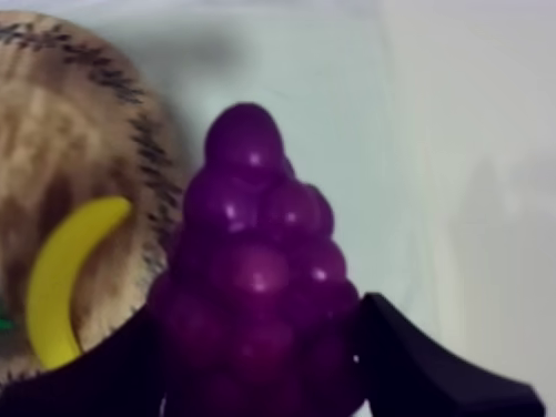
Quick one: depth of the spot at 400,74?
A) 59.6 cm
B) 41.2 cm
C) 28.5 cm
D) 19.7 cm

B)

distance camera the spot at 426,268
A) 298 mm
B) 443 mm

B)

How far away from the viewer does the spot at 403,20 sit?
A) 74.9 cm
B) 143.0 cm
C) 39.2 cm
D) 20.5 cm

C)

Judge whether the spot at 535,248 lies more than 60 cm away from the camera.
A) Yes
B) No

B)

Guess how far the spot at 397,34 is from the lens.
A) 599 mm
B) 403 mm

B)

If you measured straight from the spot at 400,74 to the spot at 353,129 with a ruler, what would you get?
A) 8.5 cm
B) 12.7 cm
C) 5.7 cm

A)

